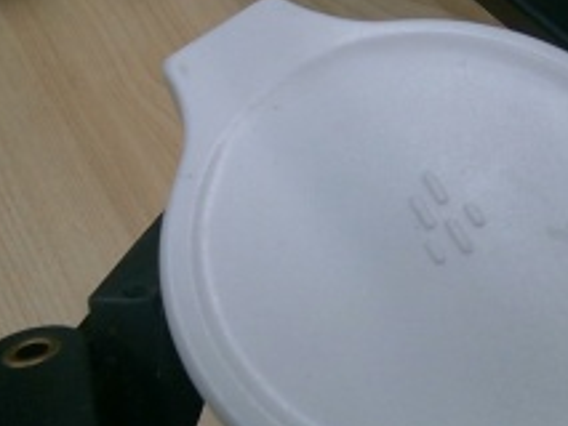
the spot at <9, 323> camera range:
20.3cm
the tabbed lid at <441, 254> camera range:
5.5cm
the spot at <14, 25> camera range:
27.3cm
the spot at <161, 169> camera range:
22.6cm
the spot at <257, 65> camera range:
6.5cm
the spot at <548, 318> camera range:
5.1cm
